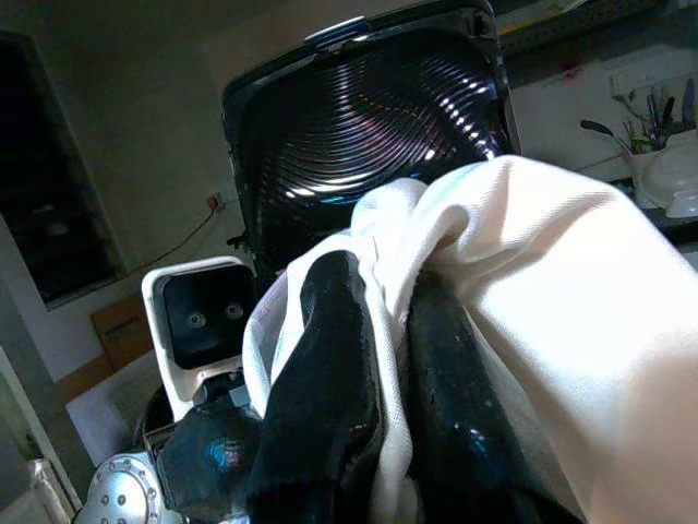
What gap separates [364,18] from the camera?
646mm

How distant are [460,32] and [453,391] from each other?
2.184ft

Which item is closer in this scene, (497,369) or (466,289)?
(497,369)

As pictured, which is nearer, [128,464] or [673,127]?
[128,464]

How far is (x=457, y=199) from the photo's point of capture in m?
0.078

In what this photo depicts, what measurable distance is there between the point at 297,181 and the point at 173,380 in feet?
1.891

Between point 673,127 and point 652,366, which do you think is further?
point 673,127

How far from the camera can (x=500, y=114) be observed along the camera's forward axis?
63.2cm

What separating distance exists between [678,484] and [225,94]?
2.448ft

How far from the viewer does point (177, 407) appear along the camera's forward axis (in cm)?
19.2

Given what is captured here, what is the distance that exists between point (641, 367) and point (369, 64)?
0.660 metres

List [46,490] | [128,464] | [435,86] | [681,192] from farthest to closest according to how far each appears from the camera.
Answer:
[681,192] → [435,86] → [46,490] → [128,464]

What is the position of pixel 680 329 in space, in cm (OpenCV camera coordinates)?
(6.2, 1.4, 8.2)

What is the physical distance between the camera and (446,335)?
0.067 meters

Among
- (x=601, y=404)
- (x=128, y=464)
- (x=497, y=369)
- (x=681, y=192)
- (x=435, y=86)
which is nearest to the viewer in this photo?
(x=497, y=369)

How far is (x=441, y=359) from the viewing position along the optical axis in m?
0.064

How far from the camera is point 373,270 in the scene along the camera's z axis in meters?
0.081

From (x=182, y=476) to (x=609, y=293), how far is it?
152mm

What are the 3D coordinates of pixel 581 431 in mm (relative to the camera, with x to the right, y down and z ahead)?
(46, 34, 86)

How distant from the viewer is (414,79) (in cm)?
65.4

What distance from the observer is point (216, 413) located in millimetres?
167

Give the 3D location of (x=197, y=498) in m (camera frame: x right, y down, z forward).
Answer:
(-0.053, 0.085, 0.155)
